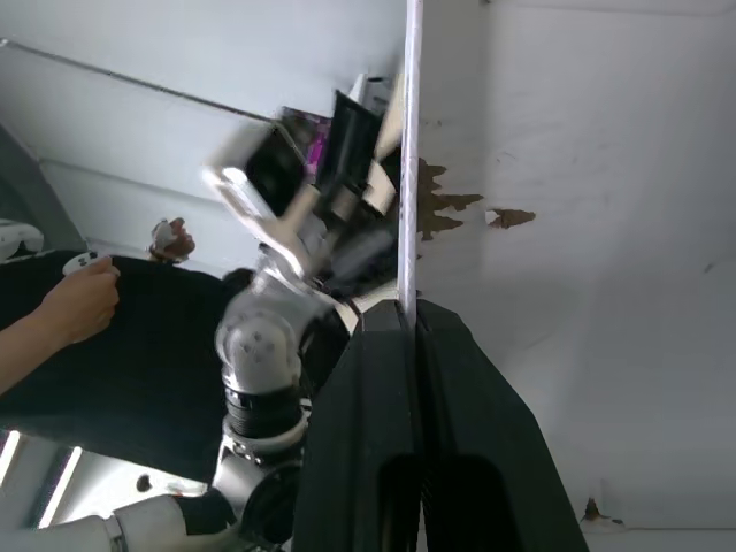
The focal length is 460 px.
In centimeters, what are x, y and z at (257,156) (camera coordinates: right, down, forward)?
(-5.3, -5.9, 22.7)

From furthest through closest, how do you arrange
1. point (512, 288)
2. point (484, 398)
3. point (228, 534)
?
point (228, 534)
point (512, 288)
point (484, 398)

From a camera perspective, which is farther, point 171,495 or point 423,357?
point 171,495

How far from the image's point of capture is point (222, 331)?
0.31 m

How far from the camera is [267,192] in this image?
23.2 cm

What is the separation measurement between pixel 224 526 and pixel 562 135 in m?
0.36

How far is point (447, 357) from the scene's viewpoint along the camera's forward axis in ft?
0.23

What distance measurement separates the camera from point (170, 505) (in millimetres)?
336

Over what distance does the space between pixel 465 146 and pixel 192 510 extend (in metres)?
0.34

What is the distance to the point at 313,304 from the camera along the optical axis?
0.31 metres

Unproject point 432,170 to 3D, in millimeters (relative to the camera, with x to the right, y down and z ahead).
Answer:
(18, -26, 114)

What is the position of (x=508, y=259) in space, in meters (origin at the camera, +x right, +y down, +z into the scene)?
(0.037, -0.004, 0.115)

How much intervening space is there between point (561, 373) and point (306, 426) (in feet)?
0.84

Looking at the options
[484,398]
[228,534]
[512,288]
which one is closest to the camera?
[484,398]

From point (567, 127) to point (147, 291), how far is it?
36.31 inches

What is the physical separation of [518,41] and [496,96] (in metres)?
0.02

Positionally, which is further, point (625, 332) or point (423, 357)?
point (625, 332)

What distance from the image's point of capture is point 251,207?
0.23 metres

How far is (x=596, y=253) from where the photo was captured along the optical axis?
117mm

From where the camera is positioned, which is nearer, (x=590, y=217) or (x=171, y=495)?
(x=590, y=217)

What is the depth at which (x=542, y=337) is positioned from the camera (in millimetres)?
115

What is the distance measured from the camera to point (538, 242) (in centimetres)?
11.6

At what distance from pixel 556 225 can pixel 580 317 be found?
24 mm
